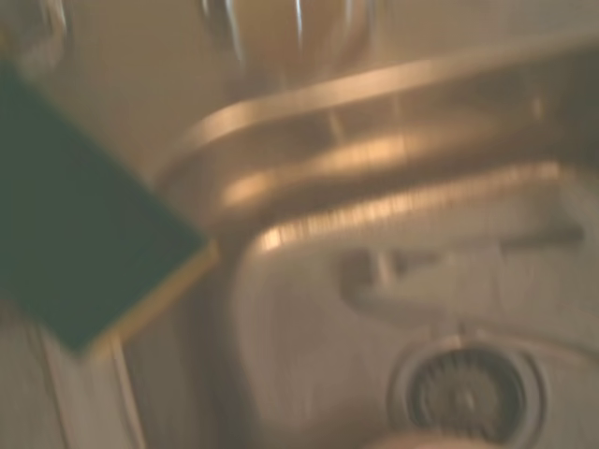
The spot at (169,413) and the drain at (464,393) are 229 mm apart.
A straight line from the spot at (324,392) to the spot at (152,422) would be 132 mm long.
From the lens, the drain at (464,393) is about 447 mm away.
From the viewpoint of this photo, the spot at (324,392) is 438 mm away.
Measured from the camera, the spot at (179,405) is 428 mm away.
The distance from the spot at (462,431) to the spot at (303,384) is 130 mm.
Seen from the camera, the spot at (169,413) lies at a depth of 426 mm.
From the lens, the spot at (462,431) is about 443 mm away.
